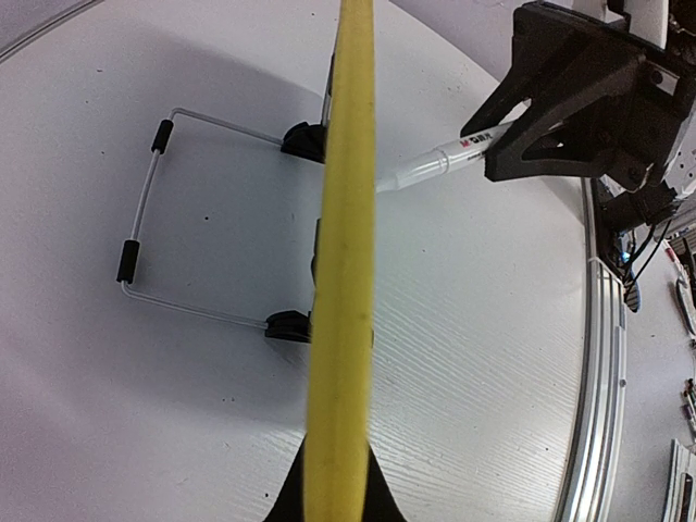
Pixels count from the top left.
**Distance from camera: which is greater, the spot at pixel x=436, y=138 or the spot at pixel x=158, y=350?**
the spot at pixel x=436, y=138

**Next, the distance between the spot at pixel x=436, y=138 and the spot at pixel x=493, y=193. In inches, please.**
4 in

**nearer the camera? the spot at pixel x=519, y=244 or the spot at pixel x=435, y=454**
the spot at pixel x=435, y=454

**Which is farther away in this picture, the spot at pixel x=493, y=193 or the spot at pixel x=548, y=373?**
the spot at pixel x=493, y=193

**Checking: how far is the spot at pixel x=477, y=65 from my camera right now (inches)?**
22 in

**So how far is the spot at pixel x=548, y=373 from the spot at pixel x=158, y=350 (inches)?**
14 in

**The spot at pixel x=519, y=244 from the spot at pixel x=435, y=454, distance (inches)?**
10 in

